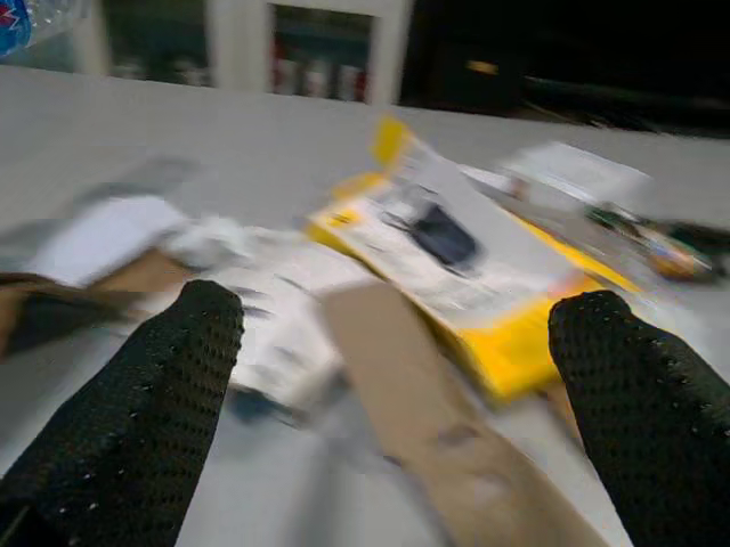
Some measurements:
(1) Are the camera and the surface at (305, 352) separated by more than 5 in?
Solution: yes
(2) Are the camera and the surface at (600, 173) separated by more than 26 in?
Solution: no
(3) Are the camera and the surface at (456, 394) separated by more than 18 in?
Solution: no
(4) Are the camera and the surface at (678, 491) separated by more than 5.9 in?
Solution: no
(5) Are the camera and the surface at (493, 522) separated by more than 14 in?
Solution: no
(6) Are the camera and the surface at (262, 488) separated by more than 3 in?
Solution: yes
